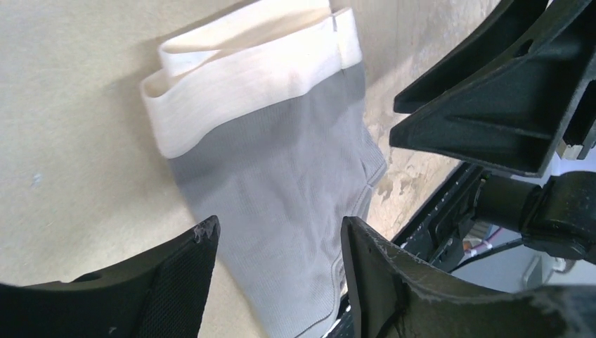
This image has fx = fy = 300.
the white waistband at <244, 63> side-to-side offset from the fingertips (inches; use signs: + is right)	-1.0
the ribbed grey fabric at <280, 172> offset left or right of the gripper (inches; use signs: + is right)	-0.3
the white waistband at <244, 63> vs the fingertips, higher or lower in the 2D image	higher
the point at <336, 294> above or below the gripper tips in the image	below
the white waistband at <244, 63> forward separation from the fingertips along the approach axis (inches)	3.1
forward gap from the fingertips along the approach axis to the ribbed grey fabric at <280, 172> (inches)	2.6
